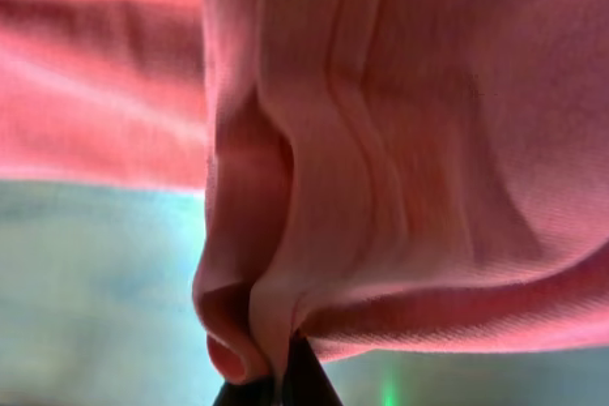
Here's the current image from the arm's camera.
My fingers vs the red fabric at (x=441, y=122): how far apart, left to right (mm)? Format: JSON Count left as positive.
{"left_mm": -42}

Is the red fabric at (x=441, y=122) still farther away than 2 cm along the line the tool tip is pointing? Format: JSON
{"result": true}

